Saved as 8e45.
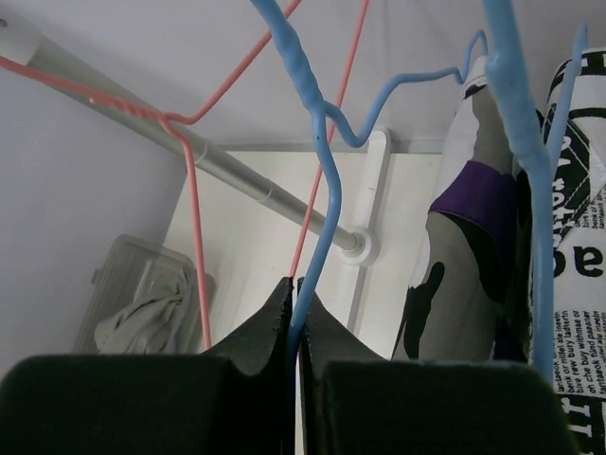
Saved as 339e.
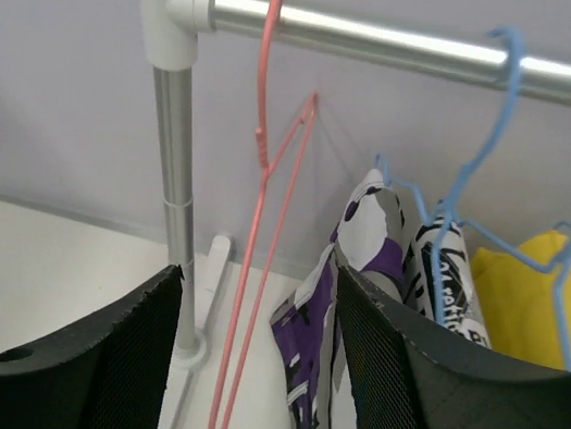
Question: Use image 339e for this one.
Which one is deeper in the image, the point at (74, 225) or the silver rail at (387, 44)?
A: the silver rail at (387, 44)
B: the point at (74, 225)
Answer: B

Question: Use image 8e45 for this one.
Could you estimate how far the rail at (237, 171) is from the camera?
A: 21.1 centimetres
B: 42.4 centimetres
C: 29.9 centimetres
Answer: C

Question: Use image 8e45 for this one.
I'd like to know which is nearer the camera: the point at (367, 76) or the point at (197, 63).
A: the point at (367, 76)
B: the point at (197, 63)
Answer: A

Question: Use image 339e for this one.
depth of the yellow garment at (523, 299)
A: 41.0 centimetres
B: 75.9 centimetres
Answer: A

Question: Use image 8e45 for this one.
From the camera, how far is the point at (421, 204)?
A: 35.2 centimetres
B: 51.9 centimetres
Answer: B

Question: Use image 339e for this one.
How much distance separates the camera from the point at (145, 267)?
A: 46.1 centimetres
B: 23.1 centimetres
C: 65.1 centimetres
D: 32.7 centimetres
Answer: C

